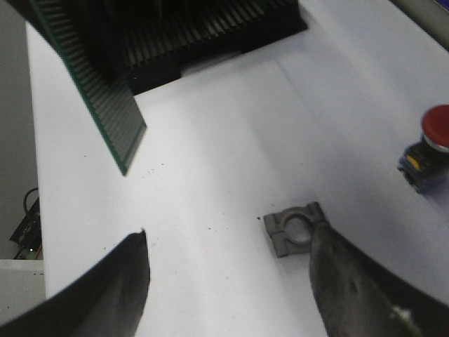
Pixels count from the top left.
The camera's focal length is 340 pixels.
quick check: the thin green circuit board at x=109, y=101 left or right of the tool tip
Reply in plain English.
The answer is left.
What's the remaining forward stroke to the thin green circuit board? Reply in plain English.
Estimated 2.4 inches.
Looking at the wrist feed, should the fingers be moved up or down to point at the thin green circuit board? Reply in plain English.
Up, toward the thin green circuit board.
